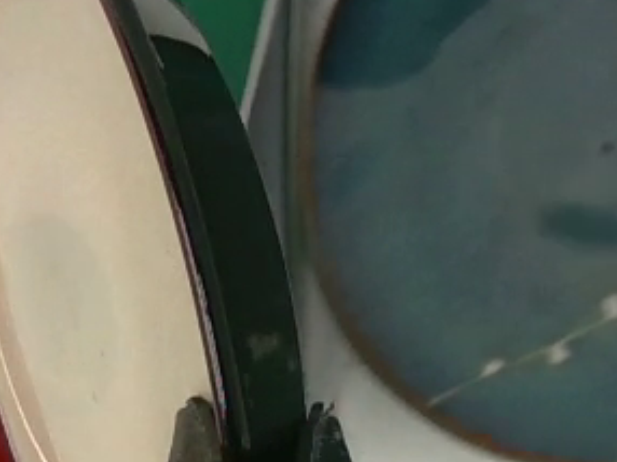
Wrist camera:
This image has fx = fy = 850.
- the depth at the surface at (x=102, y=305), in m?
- Looks like 0.196 meters.
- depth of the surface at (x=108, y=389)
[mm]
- Looks like 199 millimeters.
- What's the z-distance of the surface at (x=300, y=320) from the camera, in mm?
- 342 millimeters, roughly.
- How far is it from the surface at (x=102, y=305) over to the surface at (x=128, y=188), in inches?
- Approximately 1.5 inches.
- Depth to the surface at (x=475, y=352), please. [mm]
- It's 261 millimeters away.
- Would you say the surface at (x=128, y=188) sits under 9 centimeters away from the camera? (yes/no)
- no
